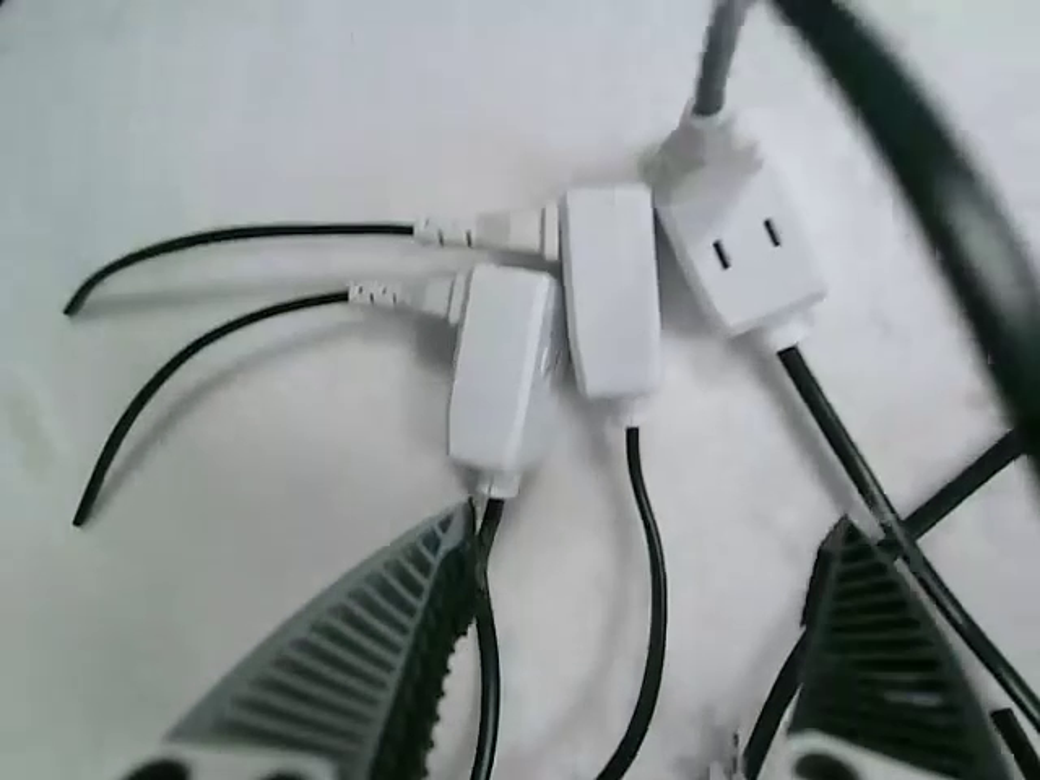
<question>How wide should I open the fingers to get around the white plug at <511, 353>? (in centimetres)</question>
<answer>2.4</answer>
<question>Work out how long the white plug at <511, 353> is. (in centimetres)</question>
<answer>5.5</answer>
